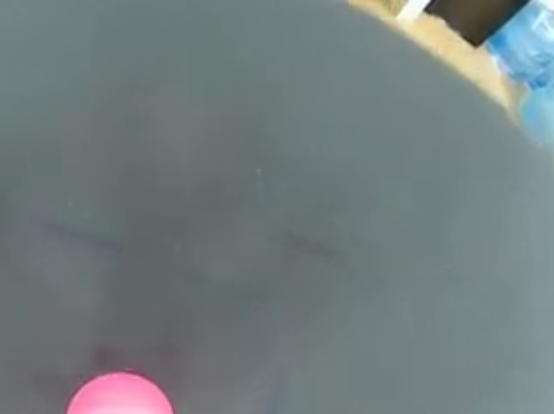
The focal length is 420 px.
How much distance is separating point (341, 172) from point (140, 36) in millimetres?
125

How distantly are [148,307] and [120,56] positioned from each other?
128 mm

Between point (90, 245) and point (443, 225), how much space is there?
191 mm

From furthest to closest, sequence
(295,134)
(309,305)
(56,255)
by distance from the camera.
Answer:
(295,134), (309,305), (56,255)

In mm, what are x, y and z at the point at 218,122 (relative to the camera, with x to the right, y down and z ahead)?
(-27, -42, 204)

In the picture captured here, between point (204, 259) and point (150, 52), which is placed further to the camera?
point (150, 52)

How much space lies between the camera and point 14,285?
0.151 metres

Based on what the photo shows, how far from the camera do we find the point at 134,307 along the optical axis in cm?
16.6

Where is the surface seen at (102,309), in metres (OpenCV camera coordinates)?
(-0.072, 0.042, 0.161)

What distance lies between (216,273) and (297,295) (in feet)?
0.130

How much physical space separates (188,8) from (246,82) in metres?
0.058

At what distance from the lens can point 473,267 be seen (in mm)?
237

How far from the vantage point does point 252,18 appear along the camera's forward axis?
9.16 inches

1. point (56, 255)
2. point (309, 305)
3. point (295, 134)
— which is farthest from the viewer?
point (295, 134)

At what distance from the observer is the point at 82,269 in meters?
0.163

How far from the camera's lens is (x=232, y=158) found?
0.200 m

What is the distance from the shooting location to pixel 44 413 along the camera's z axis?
139mm

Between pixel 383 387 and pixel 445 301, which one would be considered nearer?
pixel 383 387

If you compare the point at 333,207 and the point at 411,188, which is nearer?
the point at 333,207

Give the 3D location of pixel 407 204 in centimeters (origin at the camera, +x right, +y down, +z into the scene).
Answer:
(7.4, -0.4, 22.9)

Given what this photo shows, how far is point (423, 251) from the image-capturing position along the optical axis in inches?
8.85

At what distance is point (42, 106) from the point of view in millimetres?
178

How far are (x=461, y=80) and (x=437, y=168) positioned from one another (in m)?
0.091
